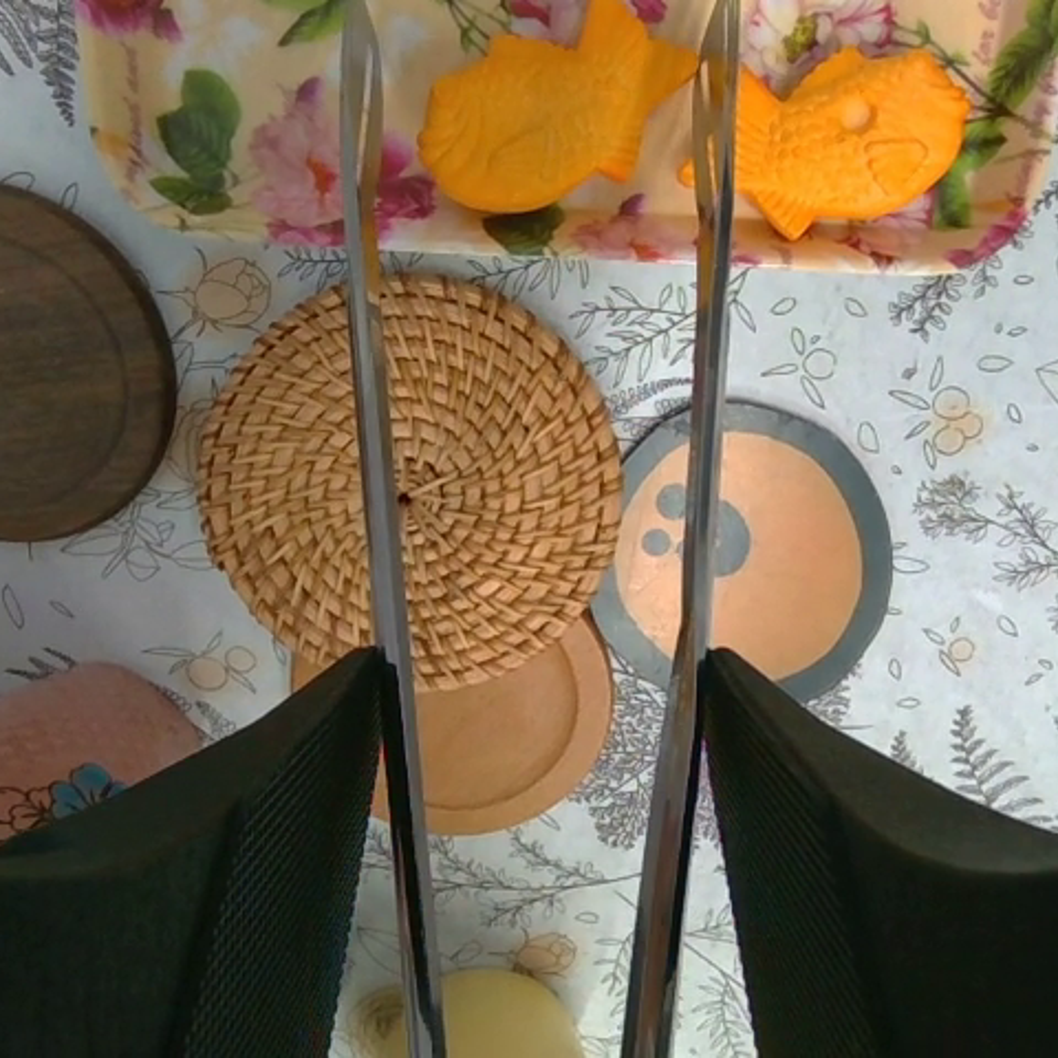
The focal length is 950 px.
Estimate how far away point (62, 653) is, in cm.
26.6
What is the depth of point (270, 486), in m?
0.239
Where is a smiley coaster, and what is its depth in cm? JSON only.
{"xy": [805, 541], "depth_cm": 25.7}
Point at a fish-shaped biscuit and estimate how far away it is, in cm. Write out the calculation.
Position in the image: (538, 111)
Edge pixels: (422, 160), (694, 57)
Span in the image = sqrt((694 - 422)^2 + (160 - 57)^2) = 291 px
Actual span: about 6.6 cm
Distance = focal length * actual span / span in the image = 950 * 6.6 / 291 = 21.5 cm
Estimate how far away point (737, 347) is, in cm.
24.0
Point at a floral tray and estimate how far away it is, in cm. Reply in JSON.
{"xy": [208, 71], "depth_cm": 21.4}
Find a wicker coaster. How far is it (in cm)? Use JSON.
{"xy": [505, 457], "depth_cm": 23.8}
